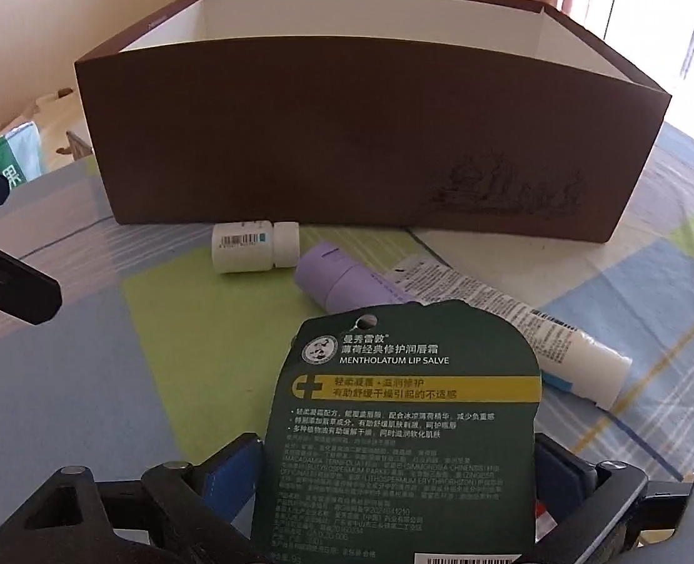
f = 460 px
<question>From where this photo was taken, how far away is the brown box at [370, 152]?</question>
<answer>0.255m</answer>
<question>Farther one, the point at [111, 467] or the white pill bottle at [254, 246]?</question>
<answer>the white pill bottle at [254, 246]</answer>
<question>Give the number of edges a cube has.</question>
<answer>Twelve</answer>
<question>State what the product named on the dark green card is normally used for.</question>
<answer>Moisturising dry lips</answer>
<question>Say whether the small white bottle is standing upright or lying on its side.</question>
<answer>Lying on its side</answer>
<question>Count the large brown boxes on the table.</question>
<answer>One</answer>
